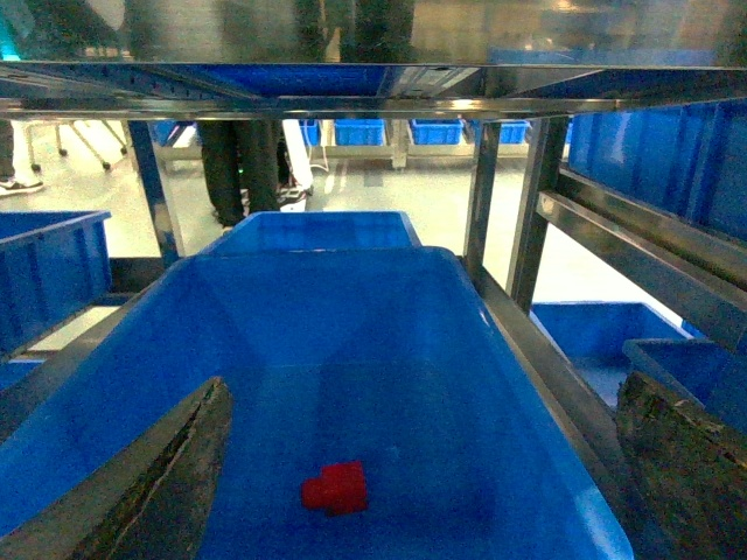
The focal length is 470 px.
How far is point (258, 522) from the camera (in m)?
0.416
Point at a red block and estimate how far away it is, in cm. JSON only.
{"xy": [334, 488], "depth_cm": 41.1}
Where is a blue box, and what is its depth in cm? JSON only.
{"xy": [514, 385], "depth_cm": 32.3}
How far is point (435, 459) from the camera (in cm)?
48.0
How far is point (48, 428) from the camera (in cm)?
29.8
